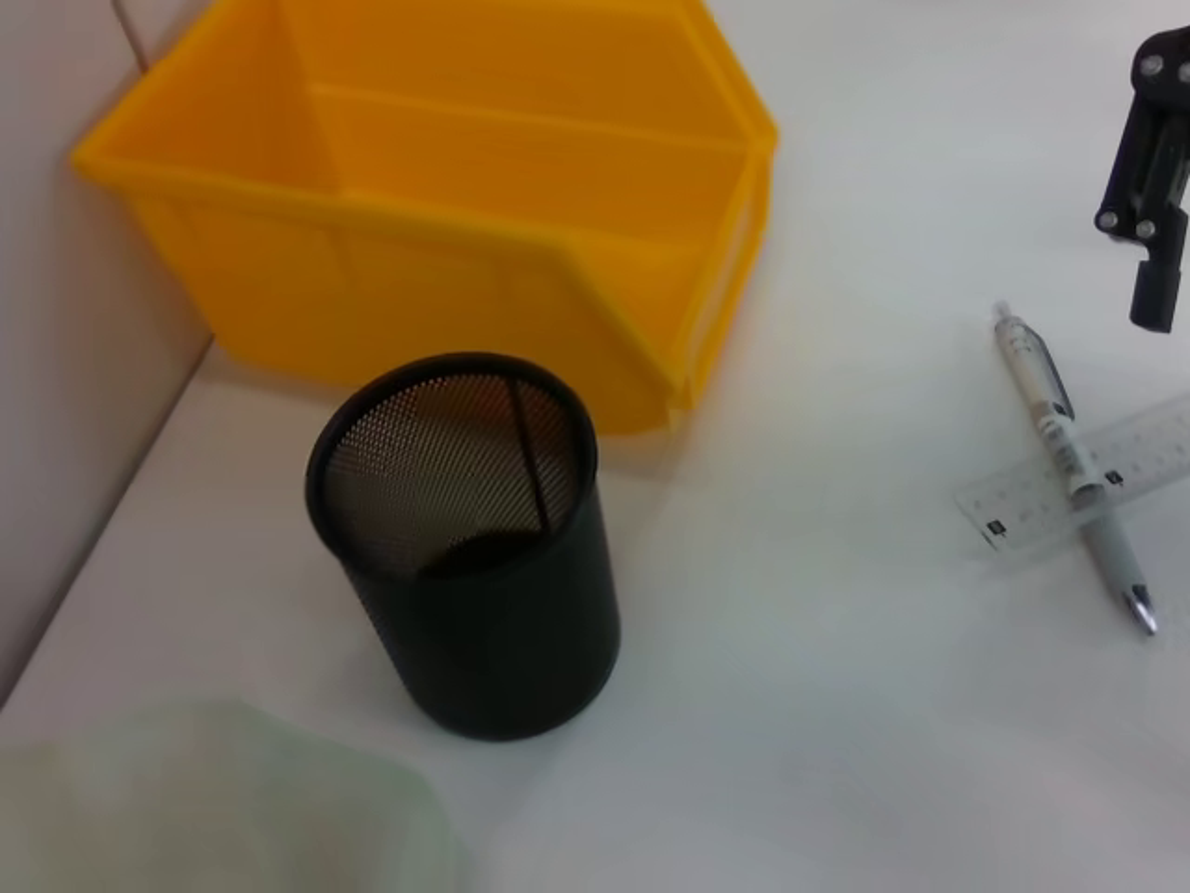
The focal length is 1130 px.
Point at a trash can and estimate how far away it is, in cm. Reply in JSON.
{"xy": [447, 186], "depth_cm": 51.7}
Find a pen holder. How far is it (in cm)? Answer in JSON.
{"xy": [475, 540], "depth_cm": 40.7}
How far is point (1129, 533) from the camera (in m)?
0.397
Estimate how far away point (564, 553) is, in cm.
30.6
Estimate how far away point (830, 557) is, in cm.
40.4
